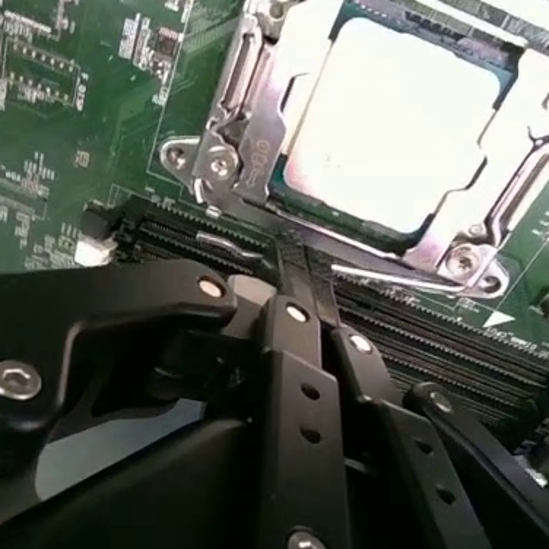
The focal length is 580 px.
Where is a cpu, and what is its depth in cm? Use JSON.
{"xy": [403, 118], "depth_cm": 13.5}
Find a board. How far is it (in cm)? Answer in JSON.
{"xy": [32, 97], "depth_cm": 15.5}
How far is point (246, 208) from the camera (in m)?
0.159
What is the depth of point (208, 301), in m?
0.106
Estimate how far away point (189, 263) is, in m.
0.114
